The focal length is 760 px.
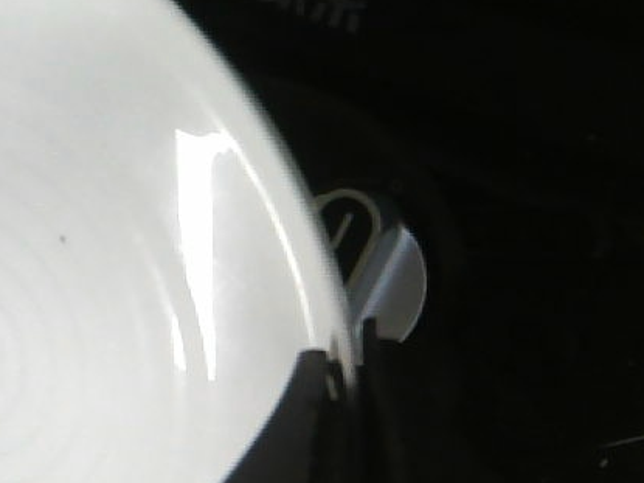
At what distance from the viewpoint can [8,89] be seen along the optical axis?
132mm

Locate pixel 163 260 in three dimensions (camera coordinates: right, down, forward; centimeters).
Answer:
(-2.6, 0.3, 12.9)

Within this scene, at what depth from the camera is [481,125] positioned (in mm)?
189

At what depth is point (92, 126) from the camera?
128 millimetres

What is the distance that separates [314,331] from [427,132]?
0.089 meters

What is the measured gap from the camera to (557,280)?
185 mm

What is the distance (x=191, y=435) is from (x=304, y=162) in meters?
0.084

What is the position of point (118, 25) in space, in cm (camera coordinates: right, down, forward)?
(-3.2, -3.4, 12.1)

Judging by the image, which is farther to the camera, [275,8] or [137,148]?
[275,8]

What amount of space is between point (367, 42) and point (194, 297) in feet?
0.316

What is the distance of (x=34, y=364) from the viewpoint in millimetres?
142

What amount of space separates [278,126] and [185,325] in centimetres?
8.4

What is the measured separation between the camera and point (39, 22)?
125mm

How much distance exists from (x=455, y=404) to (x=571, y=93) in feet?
0.267

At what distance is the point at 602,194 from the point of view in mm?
182

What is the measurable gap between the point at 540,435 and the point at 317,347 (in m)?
0.090

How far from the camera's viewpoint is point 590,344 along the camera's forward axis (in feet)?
0.602

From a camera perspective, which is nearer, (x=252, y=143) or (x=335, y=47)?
(x=252, y=143)

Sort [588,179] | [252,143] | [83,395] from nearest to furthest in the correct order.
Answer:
1. [252,143]
2. [83,395]
3. [588,179]

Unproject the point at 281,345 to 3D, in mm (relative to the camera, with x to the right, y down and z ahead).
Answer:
(-6, 17, 123)

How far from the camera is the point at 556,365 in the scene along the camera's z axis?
0.609 feet

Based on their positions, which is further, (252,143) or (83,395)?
(83,395)

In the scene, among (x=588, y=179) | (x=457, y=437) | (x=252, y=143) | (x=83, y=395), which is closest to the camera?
(x=457, y=437)
